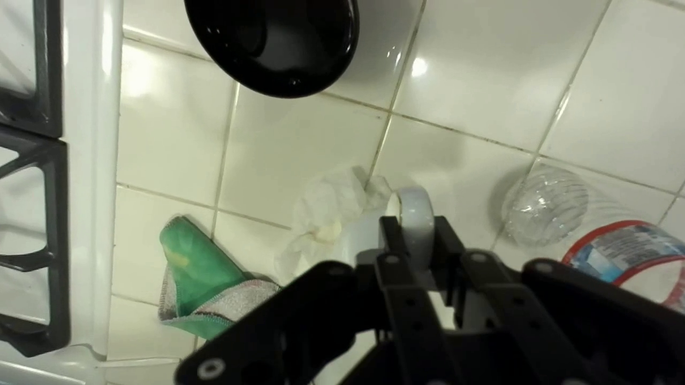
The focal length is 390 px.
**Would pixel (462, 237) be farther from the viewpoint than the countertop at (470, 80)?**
Yes

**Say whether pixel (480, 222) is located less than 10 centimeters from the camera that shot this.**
No

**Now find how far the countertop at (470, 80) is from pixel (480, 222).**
10.9 centimeters

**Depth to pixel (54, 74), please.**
29.0 centimeters

